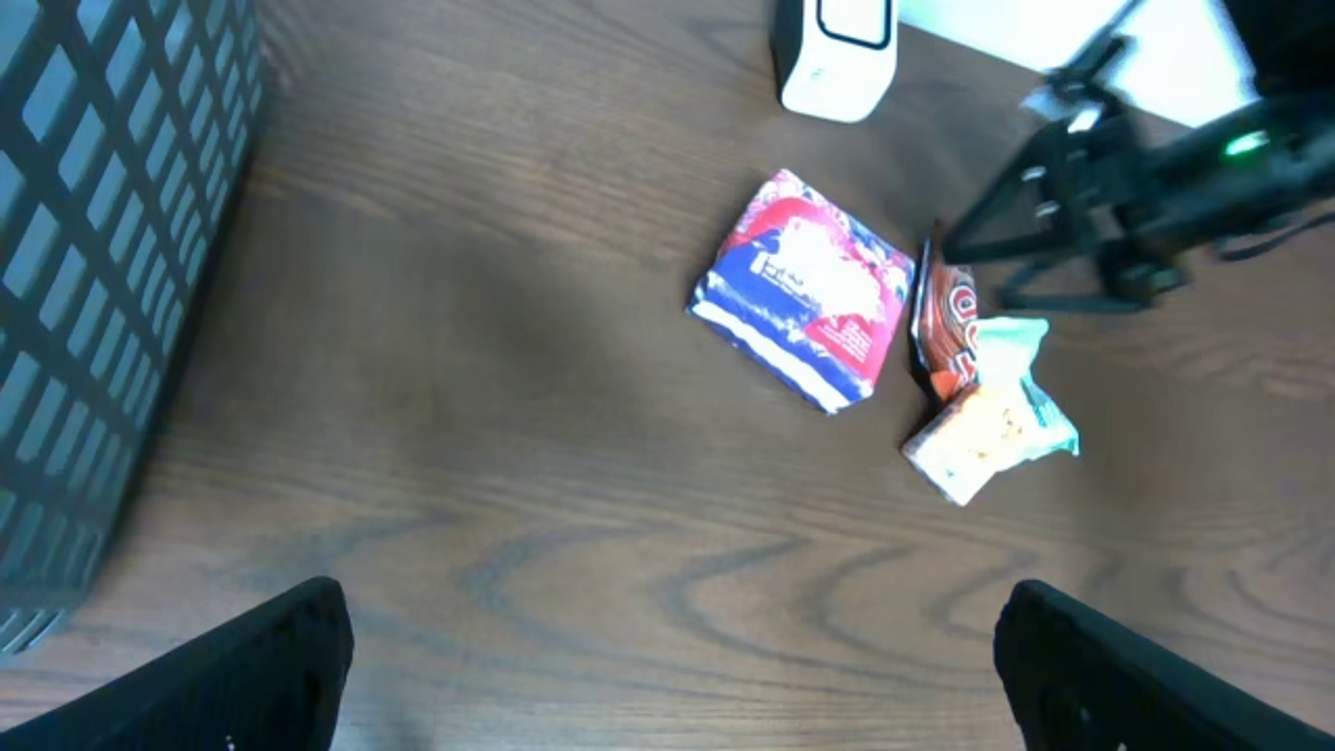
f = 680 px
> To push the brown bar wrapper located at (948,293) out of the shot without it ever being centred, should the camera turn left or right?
Left.
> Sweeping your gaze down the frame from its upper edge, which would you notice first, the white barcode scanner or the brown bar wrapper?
The white barcode scanner.
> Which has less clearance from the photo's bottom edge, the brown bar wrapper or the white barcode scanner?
The brown bar wrapper.
